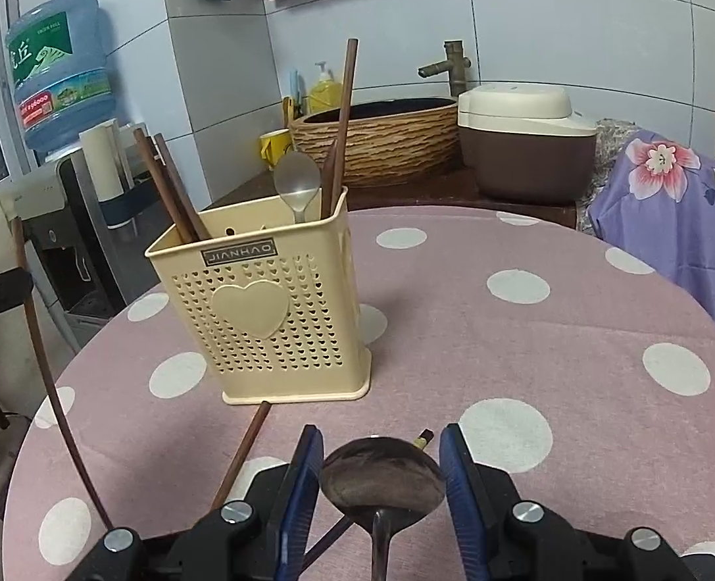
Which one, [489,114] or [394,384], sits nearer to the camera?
[394,384]

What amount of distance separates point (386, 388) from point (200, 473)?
16.8 cm

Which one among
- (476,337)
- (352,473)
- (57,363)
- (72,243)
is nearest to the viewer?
(352,473)

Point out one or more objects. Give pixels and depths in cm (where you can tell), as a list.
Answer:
- yellow band [420, 436]
- pale spoon [297, 174]: 28.2 cm
- dark metal spoon [381, 484]: 10.0 cm
- holder [260, 316]: 28.3 cm

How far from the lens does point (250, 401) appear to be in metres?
0.33

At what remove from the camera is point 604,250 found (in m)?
0.46

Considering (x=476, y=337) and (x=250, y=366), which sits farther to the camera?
(x=476, y=337)

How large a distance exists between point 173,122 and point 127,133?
0.426 ft

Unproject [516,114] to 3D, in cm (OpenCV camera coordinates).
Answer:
(22.8, -26.5, 52.5)

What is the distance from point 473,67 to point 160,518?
1111 mm

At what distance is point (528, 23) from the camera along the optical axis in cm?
79.6

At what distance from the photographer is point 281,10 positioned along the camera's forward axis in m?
0.98

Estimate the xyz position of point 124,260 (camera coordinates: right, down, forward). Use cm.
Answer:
(-56.8, -8.5, 87.2)

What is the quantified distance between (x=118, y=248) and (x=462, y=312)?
32.58 inches

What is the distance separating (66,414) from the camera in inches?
14.15

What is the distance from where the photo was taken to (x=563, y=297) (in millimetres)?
390

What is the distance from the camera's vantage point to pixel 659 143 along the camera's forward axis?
1.649 feet

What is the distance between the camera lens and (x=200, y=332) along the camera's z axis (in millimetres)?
298
